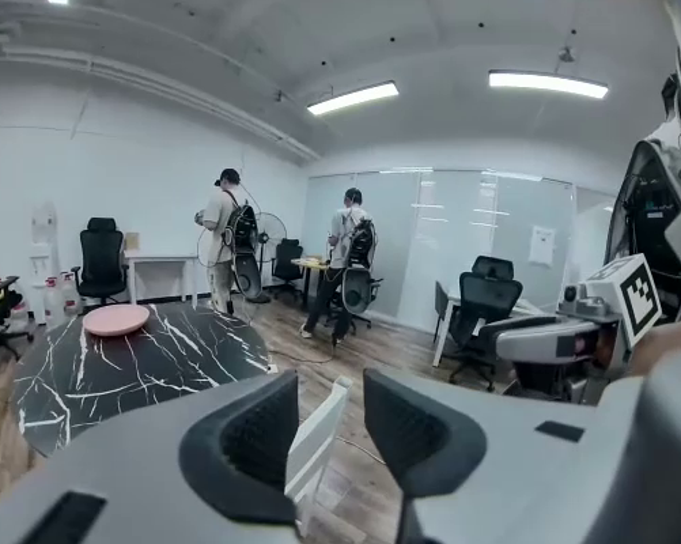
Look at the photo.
At which pixel can you see a chair, and how far away, in m?

(318, 437), 0.26m

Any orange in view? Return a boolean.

false

Going by depth from the camera, is the point at (447, 245) the nearer one relative to the point at (180, 378)? Return a boolean.

false

